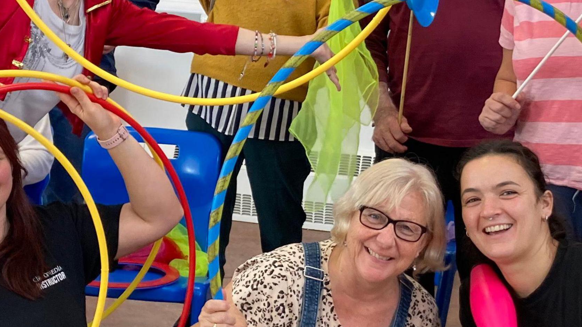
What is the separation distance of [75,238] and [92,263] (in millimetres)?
92

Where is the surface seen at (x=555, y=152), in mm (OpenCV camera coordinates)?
(682, -28, 2593)

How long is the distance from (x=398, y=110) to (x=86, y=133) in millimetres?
1058

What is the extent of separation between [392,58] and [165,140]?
2.72 ft

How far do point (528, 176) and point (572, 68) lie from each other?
46cm

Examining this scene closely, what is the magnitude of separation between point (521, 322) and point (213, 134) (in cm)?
162

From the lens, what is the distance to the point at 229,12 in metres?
3.38

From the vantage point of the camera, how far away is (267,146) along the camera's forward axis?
3466 millimetres

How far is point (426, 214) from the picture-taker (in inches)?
92.3

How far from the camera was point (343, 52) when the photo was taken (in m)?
2.59

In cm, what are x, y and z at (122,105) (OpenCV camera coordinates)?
(-100, -35, 633)

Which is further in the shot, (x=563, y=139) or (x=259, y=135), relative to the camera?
(x=259, y=135)

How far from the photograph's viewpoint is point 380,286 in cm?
245

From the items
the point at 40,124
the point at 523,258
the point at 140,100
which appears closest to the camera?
the point at 523,258

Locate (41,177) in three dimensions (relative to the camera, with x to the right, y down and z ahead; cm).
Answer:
(-76, 4, 326)

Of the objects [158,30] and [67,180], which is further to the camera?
[67,180]

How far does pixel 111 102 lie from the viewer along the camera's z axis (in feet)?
8.42

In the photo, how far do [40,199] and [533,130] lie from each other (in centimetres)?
171

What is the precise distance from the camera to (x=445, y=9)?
325cm

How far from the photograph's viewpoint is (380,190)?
7.67ft

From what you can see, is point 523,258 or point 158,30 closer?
point 523,258

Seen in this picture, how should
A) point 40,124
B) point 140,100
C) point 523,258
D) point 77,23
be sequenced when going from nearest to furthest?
1. point 523,258
2. point 77,23
3. point 40,124
4. point 140,100

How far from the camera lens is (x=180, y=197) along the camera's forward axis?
8.67ft
